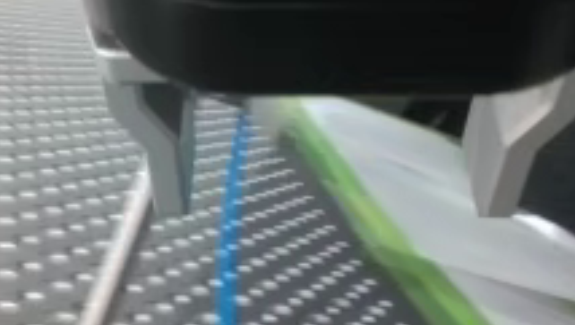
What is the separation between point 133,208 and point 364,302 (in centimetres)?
20.4

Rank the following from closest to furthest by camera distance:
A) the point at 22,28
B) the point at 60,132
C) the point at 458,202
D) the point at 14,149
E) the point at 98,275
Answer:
the point at 98,275 → the point at 14,149 → the point at 60,132 → the point at 22,28 → the point at 458,202

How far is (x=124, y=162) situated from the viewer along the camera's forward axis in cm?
43.7

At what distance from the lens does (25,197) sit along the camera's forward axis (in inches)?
13.77

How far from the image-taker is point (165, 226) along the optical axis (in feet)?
1.257

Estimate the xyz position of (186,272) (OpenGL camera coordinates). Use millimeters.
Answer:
(-43, -47, -349)

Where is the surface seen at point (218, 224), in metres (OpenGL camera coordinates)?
(-0.035, -0.031, -0.414)

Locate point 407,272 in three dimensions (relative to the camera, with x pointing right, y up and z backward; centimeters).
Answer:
(6.8, -6.3, -46.6)

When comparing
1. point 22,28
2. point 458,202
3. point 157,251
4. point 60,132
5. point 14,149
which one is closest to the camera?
point 157,251

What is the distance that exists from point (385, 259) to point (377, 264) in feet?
0.053

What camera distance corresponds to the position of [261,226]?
1.431 feet

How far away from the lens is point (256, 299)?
13.95 inches

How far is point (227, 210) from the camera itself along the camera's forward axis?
16.96 inches

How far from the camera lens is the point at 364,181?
0.613 meters

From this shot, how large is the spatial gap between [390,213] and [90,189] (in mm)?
244

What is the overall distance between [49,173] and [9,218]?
0.193ft

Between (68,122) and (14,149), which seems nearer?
(14,149)

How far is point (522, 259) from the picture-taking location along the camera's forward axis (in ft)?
2.088

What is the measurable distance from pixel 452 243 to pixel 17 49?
0.327 meters

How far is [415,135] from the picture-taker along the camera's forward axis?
0.901 m

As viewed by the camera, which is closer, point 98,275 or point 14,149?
point 98,275

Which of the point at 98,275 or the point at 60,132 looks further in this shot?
the point at 60,132
